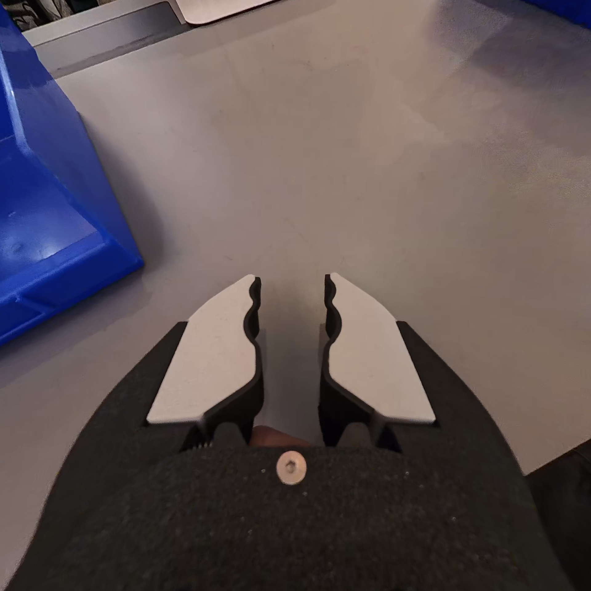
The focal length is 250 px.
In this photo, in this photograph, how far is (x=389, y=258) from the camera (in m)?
0.186

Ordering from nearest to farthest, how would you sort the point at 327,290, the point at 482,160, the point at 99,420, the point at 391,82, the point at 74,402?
1. the point at 99,420
2. the point at 327,290
3. the point at 74,402
4. the point at 482,160
5. the point at 391,82

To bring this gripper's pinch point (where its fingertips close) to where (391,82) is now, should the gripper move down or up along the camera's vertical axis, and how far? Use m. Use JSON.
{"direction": "up", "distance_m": 0.215}

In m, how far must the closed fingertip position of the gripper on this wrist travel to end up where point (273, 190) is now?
0.117

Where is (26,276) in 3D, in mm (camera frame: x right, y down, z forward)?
(-161, -12, 148)

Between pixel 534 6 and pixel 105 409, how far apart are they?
532mm

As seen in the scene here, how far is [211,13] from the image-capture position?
35.1 cm

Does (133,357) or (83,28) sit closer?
(133,357)

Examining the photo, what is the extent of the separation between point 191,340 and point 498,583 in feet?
0.278

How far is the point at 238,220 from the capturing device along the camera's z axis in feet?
0.702

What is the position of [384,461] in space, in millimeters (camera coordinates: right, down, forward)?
(18, 33, 50)

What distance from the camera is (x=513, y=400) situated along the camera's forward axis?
5.65 inches

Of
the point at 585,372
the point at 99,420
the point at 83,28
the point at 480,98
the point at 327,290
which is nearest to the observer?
the point at 99,420

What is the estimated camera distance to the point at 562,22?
26.8 centimetres

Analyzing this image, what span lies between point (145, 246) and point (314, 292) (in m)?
0.152

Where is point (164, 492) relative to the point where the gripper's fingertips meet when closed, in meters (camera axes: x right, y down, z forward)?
(-0.023, 0.046, -0.097)

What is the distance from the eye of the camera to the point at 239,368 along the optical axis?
0.074 metres

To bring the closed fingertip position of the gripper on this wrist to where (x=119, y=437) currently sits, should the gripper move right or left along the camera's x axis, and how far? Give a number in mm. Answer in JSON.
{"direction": "left", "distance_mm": 39}

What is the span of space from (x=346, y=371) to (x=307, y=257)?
0.131 meters

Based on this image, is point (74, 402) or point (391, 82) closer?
point (74, 402)

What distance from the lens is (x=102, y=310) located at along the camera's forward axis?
0.193m

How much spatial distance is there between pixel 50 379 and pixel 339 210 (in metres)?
0.250

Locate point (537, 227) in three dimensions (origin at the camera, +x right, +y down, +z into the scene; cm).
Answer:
(17.8, -5.0, 18.2)

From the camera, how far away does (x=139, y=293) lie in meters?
0.197

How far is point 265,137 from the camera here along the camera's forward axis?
0.249 m

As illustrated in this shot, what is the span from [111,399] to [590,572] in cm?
31.1

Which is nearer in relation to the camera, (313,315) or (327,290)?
(327,290)
